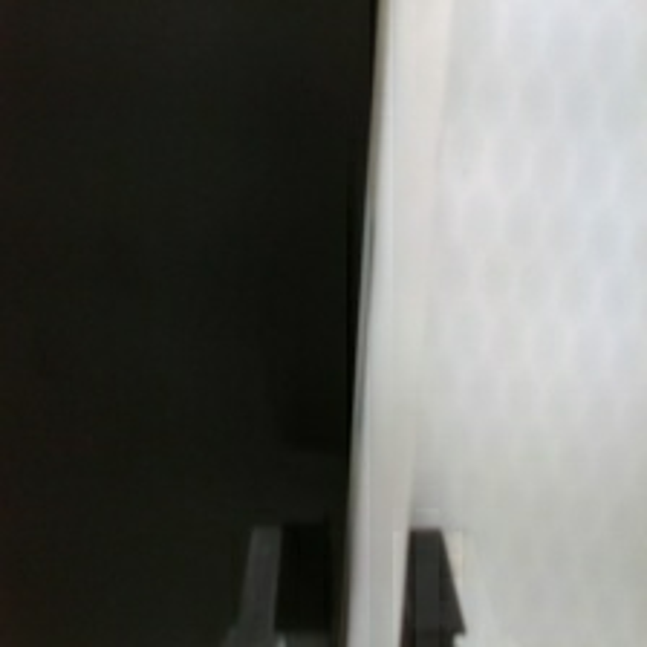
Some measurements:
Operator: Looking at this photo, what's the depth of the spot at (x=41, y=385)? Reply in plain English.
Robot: The spot at (x=41, y=385) lies at roughly 9.2 centimetres from the camera.
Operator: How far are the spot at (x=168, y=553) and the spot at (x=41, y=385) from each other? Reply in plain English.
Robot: The straight-line distance between the spot at (x=168, y=553) and the spot at (x=41, y=385) is 3.2 centimetres.
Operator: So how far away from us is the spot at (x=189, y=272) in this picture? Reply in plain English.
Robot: The z-distance from the camera to the spot at (x=189, y=272) is 8.6 centimetres.
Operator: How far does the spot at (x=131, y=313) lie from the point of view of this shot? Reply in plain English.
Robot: The estimated depth of the spot at (x=131, y=313) from the camera is 8.8 centimetres.
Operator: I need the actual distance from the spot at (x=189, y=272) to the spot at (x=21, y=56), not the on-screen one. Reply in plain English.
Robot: Between the spot at (x=189, y=272) and the spot at (x=21, y=56), the distance is 3.6 centimetres.
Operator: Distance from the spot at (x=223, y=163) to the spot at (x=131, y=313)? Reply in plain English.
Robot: The real-world distance between the spot at (x=131, y=313) and the spot at (x=223, y=163) is approximately 2.5 centimetres.
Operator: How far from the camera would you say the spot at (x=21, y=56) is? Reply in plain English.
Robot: The camera is separated from the spot at (x=21, y=56) by 8.2 centimetres.
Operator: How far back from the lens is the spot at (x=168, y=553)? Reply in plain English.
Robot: The z-distance from the camera to the spot at (x=168, y=553) is 9.5 centimetres.
